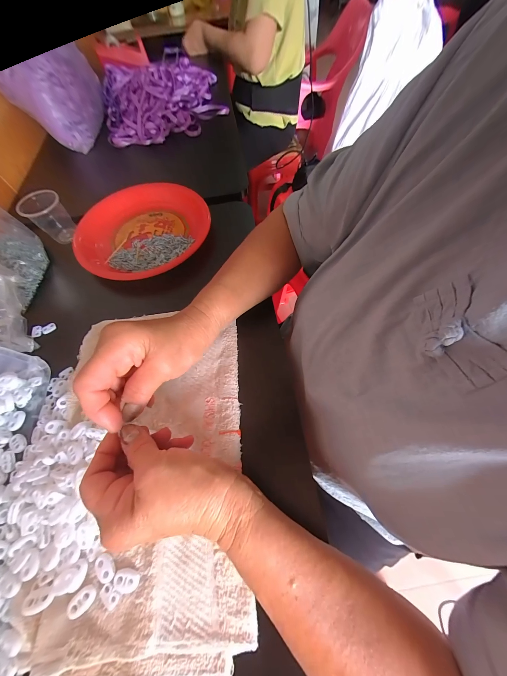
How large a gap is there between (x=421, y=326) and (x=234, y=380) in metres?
0.194

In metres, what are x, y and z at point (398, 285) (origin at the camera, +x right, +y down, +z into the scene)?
(0.114, -0.041, 0.182)

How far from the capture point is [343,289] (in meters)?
0.223

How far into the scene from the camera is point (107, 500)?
158 millimetres

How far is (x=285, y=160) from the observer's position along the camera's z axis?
92.8 cm

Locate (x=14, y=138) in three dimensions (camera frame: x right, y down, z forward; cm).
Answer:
(-49.8, -41.7, 48.4)

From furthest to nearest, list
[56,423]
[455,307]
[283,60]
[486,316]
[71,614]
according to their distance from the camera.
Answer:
[283,60] → [56,423] → [71,614] → [455,307] → [486,316]

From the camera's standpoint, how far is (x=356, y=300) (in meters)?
0.210

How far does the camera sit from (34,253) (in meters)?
0.389

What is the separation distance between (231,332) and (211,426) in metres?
0.121

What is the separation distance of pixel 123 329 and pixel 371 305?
0.673 feet

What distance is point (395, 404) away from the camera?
0.177 meters

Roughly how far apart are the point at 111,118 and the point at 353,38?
1.493 m

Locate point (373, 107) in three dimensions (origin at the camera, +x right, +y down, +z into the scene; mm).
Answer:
(551, -1057, 1061)

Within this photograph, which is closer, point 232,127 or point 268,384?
point 268,384

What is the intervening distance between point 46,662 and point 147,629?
7.6 centimetres

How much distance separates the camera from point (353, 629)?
0.150 metres

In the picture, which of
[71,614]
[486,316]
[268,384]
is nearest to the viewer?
[486,316]

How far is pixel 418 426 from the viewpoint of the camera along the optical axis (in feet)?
0.519

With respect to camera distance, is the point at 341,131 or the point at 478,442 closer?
the point at 478,442

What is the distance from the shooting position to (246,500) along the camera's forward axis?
175 mm

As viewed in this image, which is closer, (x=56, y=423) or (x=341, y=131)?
(x=56, y=423)

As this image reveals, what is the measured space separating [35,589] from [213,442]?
0.626 feet
